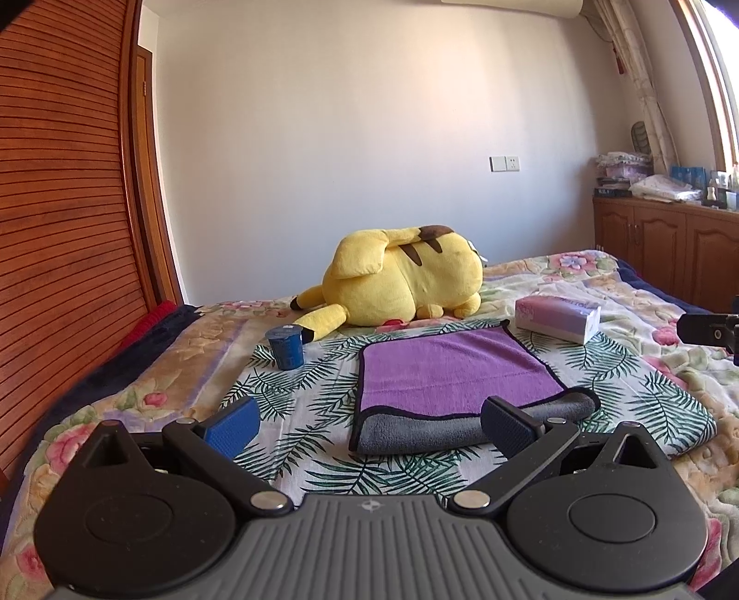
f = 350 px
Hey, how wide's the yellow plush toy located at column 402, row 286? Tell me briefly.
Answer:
My estimate is 213 millimeters.
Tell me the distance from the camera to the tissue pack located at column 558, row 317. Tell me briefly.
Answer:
Maybe 553 millimeters.
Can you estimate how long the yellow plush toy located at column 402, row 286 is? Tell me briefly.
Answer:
Around 381 millimeters, longest side.
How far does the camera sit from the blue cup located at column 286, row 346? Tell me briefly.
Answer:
Approximately 576 millimeters.
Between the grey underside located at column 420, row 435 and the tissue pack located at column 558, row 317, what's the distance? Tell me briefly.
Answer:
My estimate is 369 millimeters.
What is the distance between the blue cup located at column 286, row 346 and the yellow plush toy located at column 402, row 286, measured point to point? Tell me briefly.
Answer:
Approximately 320 millimeters.
